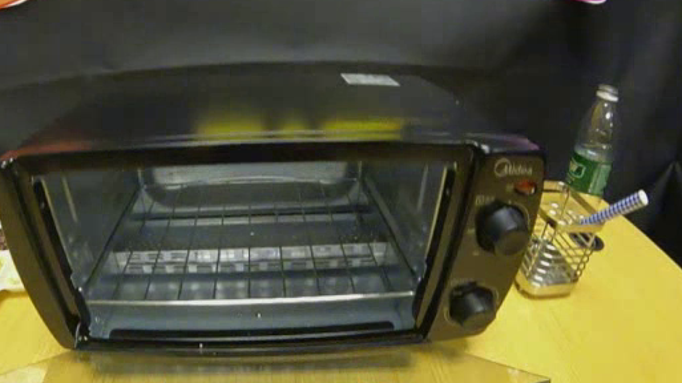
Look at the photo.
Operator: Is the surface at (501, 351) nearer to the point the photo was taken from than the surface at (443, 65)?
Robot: Yep.
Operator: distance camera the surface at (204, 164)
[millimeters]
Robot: 204 mm.
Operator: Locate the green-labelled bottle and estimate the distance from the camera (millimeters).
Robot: (590, 150), 445 mm
